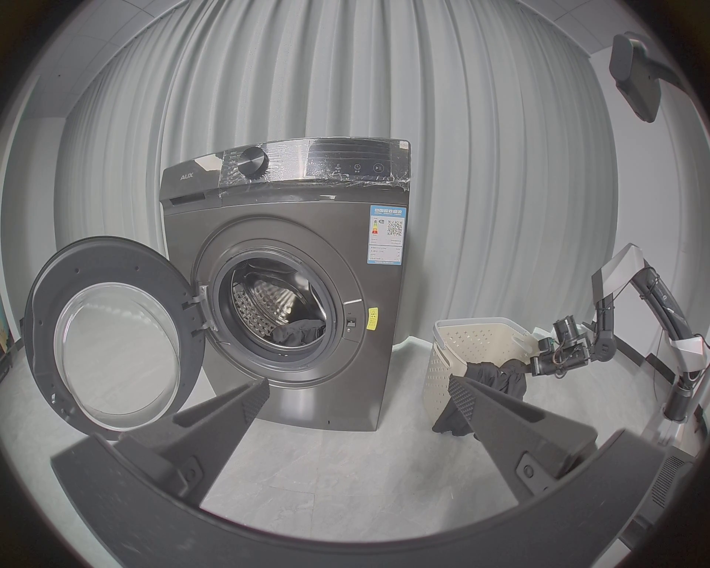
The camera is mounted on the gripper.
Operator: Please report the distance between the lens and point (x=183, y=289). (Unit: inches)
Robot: 14 in
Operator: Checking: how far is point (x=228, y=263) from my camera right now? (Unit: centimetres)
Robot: 39 cm
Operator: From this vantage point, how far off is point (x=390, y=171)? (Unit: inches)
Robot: 12 in
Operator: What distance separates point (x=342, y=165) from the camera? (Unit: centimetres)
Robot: 31 cm
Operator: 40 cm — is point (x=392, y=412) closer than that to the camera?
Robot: nope
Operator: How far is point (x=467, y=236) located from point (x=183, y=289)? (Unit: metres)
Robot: 1.19 m
